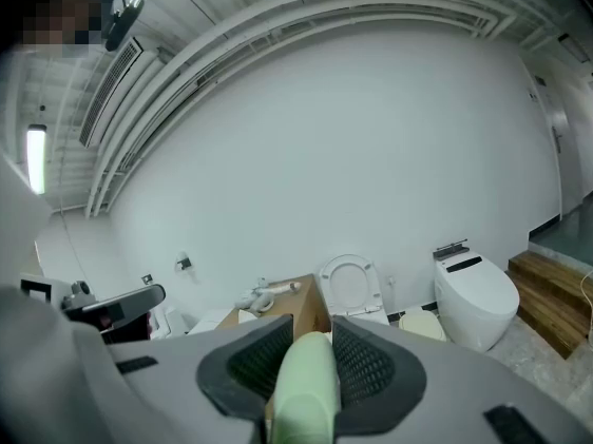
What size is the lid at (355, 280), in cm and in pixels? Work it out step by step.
Real size ≈ 34.7 cm
Opposite edges: (322, 288), (375, 277)
Apparent size = √((375 - 322)² + (288 - 277)²) = 54 px
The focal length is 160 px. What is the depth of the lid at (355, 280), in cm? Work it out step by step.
Depth = focal length · real size / apparent size = 160 · 34.7 / 54 = 102.8 cm
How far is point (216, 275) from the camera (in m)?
1.424
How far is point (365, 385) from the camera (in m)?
0.064
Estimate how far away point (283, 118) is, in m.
1.031
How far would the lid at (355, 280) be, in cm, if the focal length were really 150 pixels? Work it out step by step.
Depth = focal length · real size / apparent size = 150 · 34.7 / 54 = 96.4 cm
